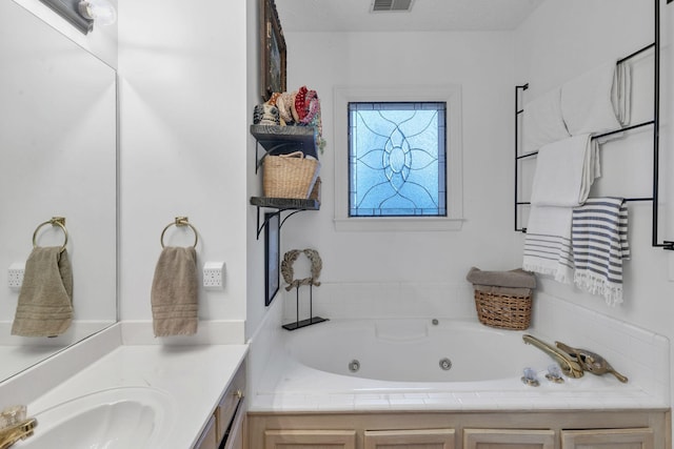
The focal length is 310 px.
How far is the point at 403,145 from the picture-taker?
7.23ft

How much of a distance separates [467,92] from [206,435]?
235 centimetres

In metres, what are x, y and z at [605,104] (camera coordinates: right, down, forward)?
(1.21, -0.54, 1.40)

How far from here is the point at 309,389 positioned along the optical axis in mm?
1282

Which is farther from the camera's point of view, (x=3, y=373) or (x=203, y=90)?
(x=203, y=90)

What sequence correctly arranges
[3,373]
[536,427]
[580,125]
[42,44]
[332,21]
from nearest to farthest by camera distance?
1. [3,373]
2. [42,44]
3. [536,427]
4. [580,125]
5. [332,21]

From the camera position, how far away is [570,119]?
158cm

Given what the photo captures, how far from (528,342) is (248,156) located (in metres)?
1.75

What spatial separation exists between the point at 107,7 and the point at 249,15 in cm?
48

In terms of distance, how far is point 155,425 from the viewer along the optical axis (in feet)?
2.48

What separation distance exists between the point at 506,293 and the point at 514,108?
4.14 feet

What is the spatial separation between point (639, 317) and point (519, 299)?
61 cm

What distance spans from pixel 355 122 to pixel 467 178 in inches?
34.5

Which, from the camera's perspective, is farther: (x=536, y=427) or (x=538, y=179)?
(x=538, y=179)

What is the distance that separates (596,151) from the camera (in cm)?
149

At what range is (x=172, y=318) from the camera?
1.14 m

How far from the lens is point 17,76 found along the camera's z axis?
82 cm

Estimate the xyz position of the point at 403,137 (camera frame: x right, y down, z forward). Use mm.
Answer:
(477, -624, 2201)

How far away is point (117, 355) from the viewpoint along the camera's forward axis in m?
1.13

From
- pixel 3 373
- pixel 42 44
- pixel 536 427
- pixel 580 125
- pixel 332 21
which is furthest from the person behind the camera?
pixel 332 21

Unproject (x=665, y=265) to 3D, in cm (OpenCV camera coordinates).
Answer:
(131, 16, 123)

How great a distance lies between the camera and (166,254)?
1184 millimetres

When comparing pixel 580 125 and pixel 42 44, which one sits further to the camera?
pixel 580 125
